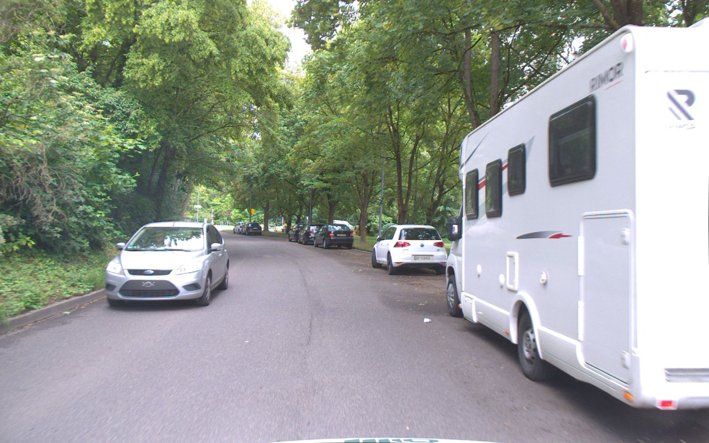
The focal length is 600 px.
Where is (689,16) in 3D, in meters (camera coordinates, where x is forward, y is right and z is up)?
(3.36, 1.86, 1.08)

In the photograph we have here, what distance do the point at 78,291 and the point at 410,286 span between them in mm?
7322

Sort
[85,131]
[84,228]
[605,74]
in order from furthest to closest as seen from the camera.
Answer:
[84,228] → [85,131] → [605,74]

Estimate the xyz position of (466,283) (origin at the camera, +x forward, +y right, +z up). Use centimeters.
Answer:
(861, 153, -90)

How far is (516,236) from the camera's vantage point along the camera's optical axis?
21.1 feet

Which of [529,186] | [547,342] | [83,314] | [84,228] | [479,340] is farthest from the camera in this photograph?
[84,228]

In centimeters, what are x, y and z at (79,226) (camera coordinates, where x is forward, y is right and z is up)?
(1428, -672, -20)

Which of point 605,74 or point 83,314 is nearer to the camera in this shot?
point 605,74

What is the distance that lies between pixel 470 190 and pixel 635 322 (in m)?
4.61

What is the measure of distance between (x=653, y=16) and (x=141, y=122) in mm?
16538

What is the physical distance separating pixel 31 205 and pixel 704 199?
12.3m

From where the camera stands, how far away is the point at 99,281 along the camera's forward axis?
11783 millimetres

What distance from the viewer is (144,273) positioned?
1056cm

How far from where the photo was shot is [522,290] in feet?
20.4

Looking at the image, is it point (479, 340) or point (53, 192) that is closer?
point (479, 340)

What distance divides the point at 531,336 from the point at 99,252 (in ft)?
43.2

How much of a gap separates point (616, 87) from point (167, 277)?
8.42m

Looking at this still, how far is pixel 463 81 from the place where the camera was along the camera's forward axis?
19.2m

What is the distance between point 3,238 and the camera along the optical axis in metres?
9.71

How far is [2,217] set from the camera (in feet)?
34.5

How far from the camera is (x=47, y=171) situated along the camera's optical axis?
1130 centimetres

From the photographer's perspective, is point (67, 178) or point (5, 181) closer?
point (5, 181)

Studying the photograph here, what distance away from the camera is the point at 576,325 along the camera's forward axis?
191 inches
